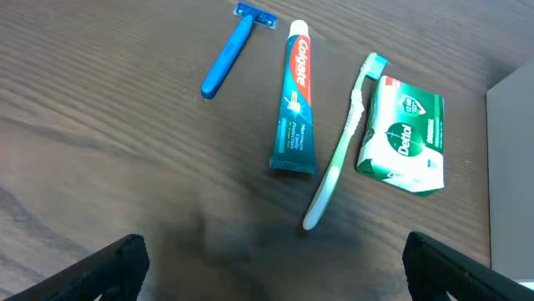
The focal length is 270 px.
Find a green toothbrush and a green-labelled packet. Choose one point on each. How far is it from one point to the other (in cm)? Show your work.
Green toothbrush: at (375, 63), depth ≈ 25.4 cm
Green-labelled packet: at (401, 153), depth ≈ 18.7 cm
Difference in the image plane ≈ 8.5 cm
Depth difference = 25.4 − 18.7 = 6.7 cm
Total distance = √(difference in the image plane² + depth difference²) = √(8.5² + 6.7²) = 10.8 cm
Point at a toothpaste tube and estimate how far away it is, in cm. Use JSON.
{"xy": [294, 155], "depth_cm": 19.4}
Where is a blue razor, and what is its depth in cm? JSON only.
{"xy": [253, 15], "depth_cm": 25.6}
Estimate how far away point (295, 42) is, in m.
0.233
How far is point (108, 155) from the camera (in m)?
0.182
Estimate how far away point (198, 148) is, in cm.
19.5
